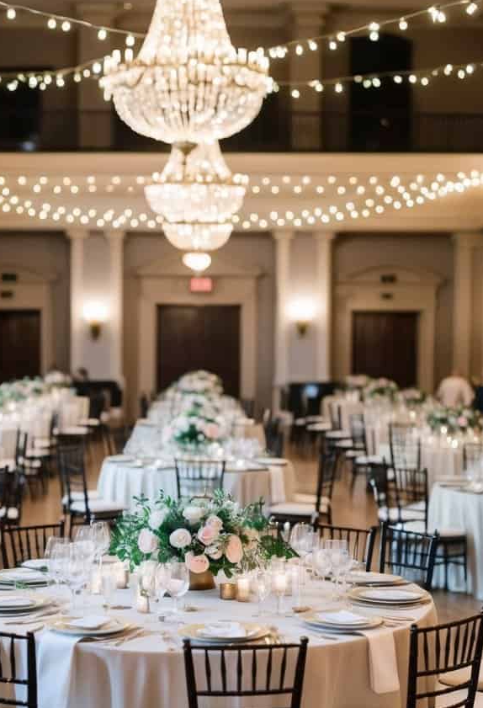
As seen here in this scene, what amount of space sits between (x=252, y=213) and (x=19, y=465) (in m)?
10.0

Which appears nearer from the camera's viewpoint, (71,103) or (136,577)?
(136,577)

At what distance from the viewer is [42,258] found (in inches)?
865

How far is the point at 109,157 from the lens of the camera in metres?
20.1

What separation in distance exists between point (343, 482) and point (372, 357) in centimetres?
819

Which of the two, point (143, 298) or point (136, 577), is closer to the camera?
point (136, 577)

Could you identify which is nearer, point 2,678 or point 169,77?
point 2,678

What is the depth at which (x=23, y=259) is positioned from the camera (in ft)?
71.9

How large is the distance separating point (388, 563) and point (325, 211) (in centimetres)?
1526

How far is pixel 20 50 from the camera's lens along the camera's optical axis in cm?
2220

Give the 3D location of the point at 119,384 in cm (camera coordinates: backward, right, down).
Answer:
(-2090, -220, 54)

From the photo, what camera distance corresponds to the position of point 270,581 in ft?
14.9

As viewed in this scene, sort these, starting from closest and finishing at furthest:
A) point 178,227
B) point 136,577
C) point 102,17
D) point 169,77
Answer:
1. point 136,577
2. point 169,77
3. point 178,227
4. point 102,17

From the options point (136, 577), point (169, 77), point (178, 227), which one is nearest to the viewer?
point (136, 577)

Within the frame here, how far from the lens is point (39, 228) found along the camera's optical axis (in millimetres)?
20828

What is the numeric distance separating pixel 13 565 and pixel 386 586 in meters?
1.85

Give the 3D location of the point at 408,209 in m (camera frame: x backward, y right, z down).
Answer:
(-20.77, 2.93, -2.54)

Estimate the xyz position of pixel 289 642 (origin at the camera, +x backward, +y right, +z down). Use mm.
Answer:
(-4010, 168, 997)

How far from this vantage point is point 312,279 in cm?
2109

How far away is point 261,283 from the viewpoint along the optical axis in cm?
2209

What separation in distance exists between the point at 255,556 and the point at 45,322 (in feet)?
58.7

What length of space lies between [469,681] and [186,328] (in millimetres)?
18448

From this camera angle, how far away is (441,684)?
4729 mm
